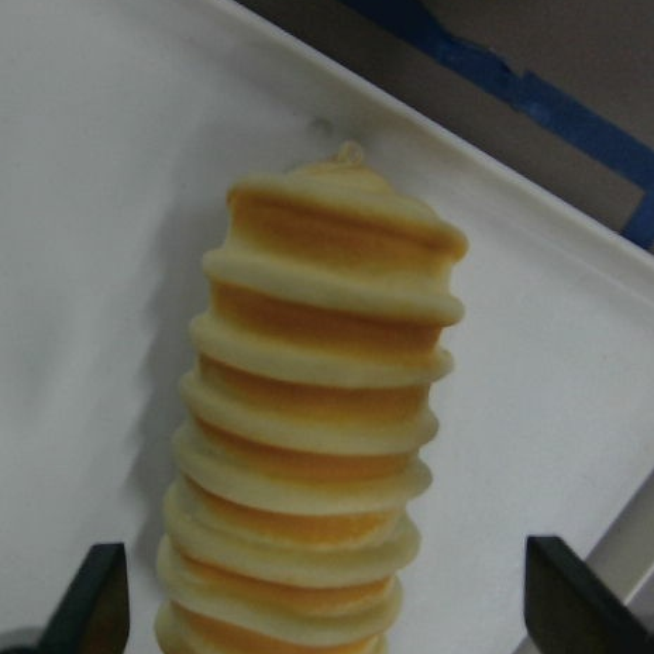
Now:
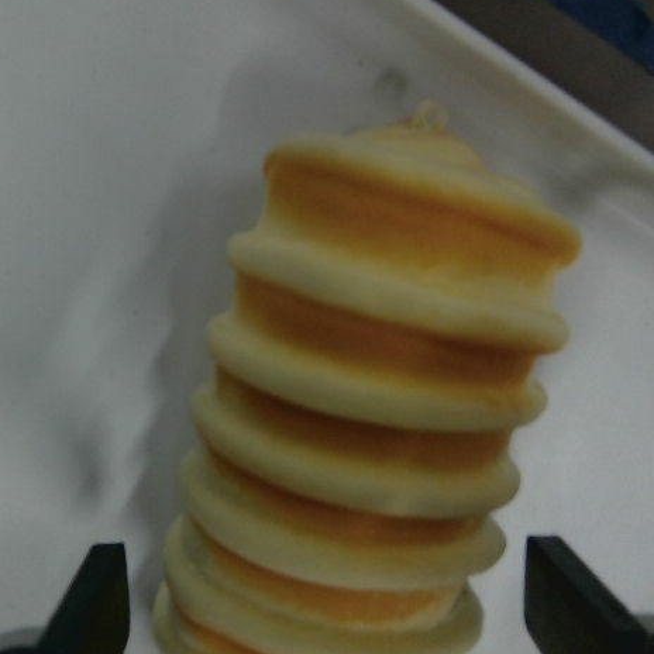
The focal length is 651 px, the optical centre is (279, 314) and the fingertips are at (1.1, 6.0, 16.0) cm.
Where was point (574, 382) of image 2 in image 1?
[473, 346]
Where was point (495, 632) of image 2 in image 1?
[429, 550]
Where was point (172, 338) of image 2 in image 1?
[159, 337]
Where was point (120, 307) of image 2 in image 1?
[114, 316]
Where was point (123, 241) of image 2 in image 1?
[115, 262]
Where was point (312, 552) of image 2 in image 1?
[283, 490]
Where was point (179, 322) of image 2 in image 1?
[165, 323]
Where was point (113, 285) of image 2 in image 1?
[108, 297]
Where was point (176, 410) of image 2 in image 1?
[166, 395]
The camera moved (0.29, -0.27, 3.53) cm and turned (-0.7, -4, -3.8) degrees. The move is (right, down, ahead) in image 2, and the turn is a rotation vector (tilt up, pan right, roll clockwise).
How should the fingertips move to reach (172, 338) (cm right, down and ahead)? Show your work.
Match in image 1: (159, 337)
Lens distortion: small
Corrected for the turn = (159, 337) rotated by (0.7, 4, 3.8) degrees = (204, 322)
Parallax in x = 204 - 172 = 32 px
Pixels from centre = 204 - 279 = -75 px
Depth = (focal length * move right - pixels from centre * move ahead) / parallax = (651 * 0.29 - (-75) * 3.53) / 32 = (188.79 - (-264.75)) / 32 = 453.54 / 32 = 14.2 cm
Right of the camera = (x - centre x) * depth / focal length = (172 - 279) * 14.2 / 651 = -2.3 cm
Down from the camera = (y - centre y) * depth / focal length = (338 - 314) * 14.2 / 651 = 0.5 cm
From the fingertips = (right, down, depth) - fingertips = (-2.3, 0.5, 14.2) - (1.1, 6.0, 16.0) = (-3.4, -5.5, -1.8) cm
Would the fingertips close on that exact spot? no
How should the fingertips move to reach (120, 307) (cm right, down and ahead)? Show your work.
Match in image 1: (114, 316)
Lens distortion: small
Corrected for the turn = (114, 316) rotated by (0.7, 4, 3.8) degrees = (162, 299)
Parallax in x = 162 - 120 = 42 px
Pixels from centre = 162 - 279 = -117 px
Depth = (focal length * move right - pixels from centre * move ahead) / parallax = (651 * 0.29 - (-117) * 3.53) / 42 = (188.79 - (-413.01)) / 42 = 601.8 / 42 = 14.3 cm
Right of the camera = (x - centre x) * depth / focal length = (120 - 279) * 14.3 / 651 = -3.5 cm
Down from the camera = (y - centre y) * depth / focal length = (307 - 314) * 14.3 / 651 = -0.2 cm
From the fingertips = (right, down, depth) - fingertips = (-3.5, -0.2, 14.3) - (1.1, 6.0, 16.0) = (-4.6, -6.2, -1.7) cm
Would the fingertips close on that exact spot? no
